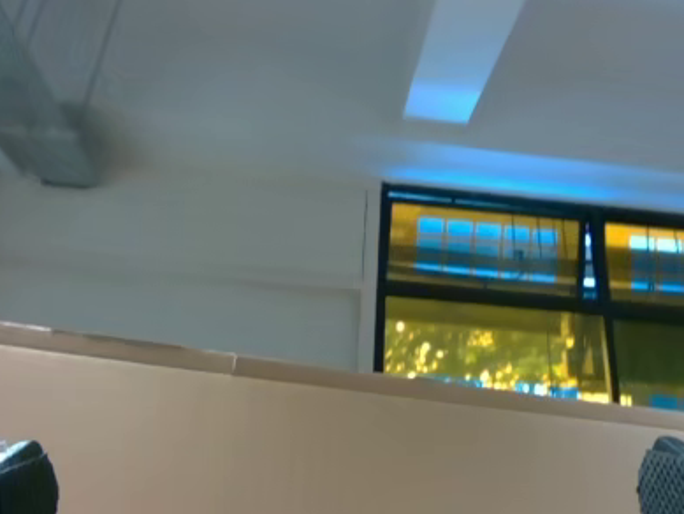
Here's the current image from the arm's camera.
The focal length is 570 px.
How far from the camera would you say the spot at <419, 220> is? 274.7 centimetres
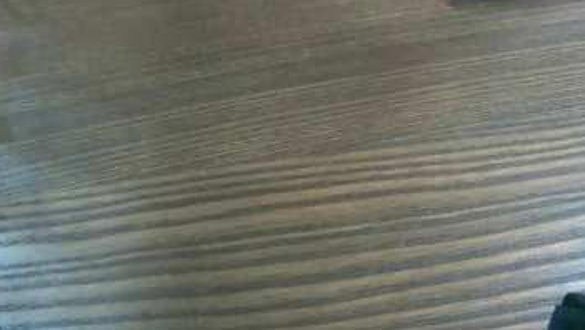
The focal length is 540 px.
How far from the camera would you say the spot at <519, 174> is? 24.1 centimetres
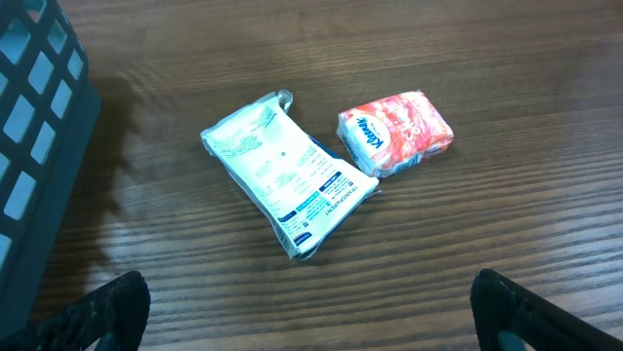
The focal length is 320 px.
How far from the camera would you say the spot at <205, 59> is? 31.1 centimetres
